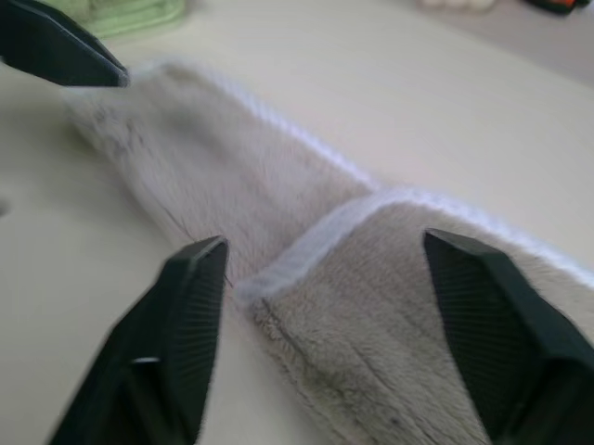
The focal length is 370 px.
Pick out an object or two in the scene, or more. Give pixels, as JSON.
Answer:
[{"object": "white edging", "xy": [306, 243]}]

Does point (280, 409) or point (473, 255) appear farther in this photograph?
point (280, 409)

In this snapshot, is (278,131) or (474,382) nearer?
(474,382)

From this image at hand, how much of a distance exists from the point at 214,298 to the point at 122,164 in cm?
15.6

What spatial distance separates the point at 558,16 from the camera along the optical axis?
0.41 m

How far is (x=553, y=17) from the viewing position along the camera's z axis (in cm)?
40.4

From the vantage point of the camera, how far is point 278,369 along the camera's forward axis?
126 millimetres

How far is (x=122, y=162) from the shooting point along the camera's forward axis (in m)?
0.21

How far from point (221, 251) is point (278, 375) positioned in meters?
0.05

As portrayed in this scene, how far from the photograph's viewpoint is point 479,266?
0.249ft

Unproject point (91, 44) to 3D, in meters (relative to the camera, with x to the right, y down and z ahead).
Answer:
(-0.076, -0.067, 0.137)

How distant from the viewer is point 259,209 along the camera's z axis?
192 mm

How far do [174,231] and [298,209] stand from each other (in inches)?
2.47

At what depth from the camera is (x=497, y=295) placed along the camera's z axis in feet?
0.23

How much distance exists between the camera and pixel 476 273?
3.00 inches

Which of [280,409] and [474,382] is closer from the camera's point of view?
[474,382]

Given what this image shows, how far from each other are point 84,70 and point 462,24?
0.39 m

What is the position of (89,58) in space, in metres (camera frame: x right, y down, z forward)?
(-0.076, -0.061, 0.136)
